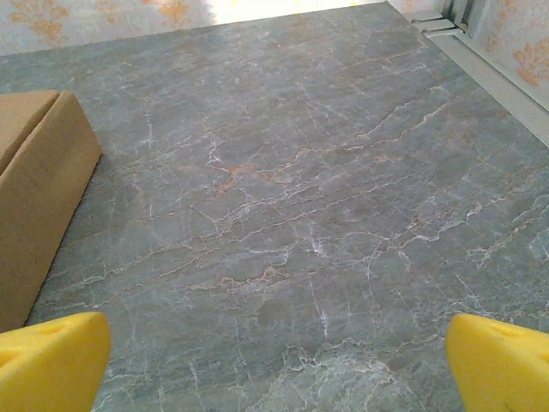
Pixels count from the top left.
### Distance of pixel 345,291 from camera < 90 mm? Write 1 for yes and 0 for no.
0

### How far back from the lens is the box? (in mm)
~178 mm.

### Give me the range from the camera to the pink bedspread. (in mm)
No pink bedspread in view.

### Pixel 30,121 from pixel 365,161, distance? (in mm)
~204 mm.

